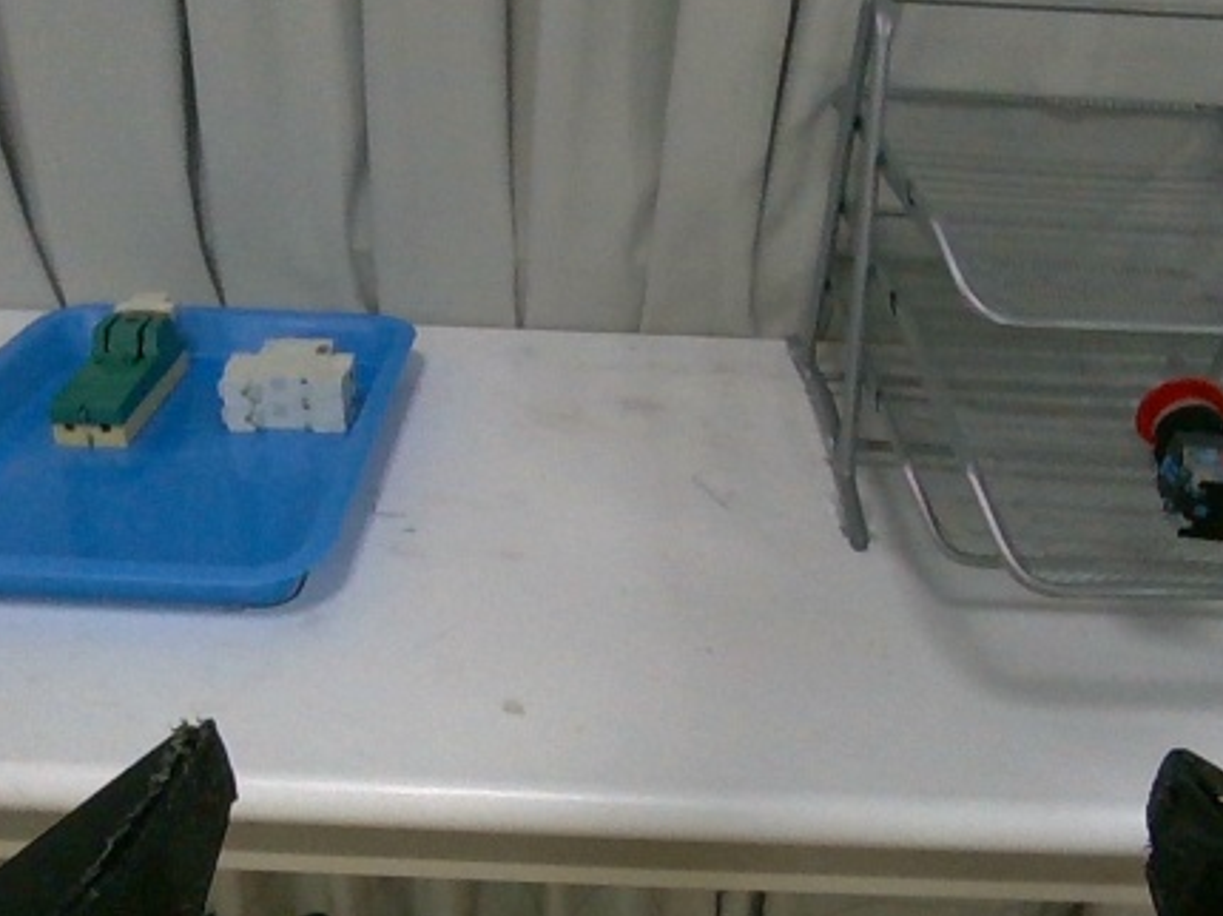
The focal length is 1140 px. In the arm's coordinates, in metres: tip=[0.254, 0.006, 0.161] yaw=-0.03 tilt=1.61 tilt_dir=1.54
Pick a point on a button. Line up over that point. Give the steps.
Button: pixel (1201, 465)
Where the gripper would land: below the picture
Gap right in the picture ≈ 0.253 m
Gap up in the picture ≈ 0.329 m
Picture right, in the arm's axes = (cos(yaw), sin(yaw)) = (cos(-0.03), sin(-0.03)) = (1.000, -0.030)
Picture up, in the arm's axes = (-sin(yaw), cos(yaw)) = (0.030, 1.000)
Move = gap right × picture right + gap up × picture up = 0.253 × (1.000, -0.030) + 0.329 × (0.030, 1.000) = (0.263, 0.321) m
New position = tip + move = (0.254, 0.006) + (0.263, 0.321) = (0.517, 0.327) m
Distance to move = √(0.263² + 0.321²) = 0.415 m
Lined up before moving (within 0.02 m)? 0.415 ≥ 0.02, so no
